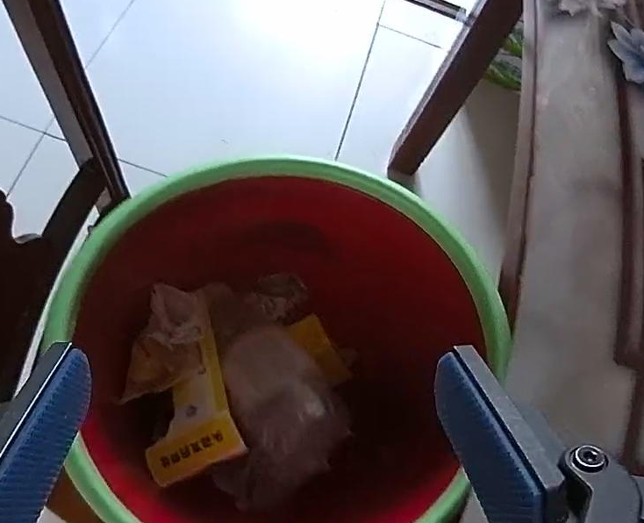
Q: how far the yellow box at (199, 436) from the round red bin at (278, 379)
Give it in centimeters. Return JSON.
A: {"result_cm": 6.5}
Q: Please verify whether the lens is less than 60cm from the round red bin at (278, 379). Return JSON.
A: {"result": true}
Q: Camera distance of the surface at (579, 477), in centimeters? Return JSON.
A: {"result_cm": 7.5}
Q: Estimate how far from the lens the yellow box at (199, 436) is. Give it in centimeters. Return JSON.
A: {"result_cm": 33.9}
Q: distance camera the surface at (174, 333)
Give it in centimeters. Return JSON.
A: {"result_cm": 35.4}
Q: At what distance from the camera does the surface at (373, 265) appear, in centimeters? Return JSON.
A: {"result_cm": 37.0}
